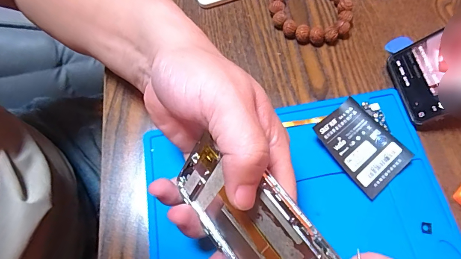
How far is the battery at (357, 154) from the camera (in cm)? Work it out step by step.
Edges: (329, 114), (393, 179)
Actual span ≈ 7.5 cm
Apparent span = √((393 − 329)² + (179 − 114)²) = 91 px
Focal length ≈ 330 px
Distance = focal length × actual span / apparent span = 330 × 7.5 / 91 = 27.2 cm
